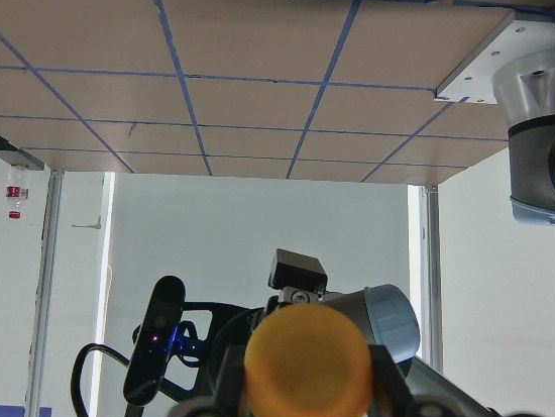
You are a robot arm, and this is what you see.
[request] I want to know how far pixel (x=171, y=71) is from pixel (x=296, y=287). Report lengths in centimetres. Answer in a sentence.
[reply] distance from pixel (x=171, y=71) to pixel (x=296, y=287) is roughly 61 centimetres
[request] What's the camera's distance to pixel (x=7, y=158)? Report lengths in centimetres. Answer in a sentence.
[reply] The range from the camera to pixel (x=7, y=158) is 133 centimetres.
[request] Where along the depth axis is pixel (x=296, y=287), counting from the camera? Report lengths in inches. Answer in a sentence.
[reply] Seen from the camera, pixel (x=296, y=287) lies at a depth of 9 inches.
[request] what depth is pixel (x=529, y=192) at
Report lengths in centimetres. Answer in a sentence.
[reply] The depth of pixel (x=529, y=192) is 64 centimetres.
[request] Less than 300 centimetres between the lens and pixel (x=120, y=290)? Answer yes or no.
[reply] yes
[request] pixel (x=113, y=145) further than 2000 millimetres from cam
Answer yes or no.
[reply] no
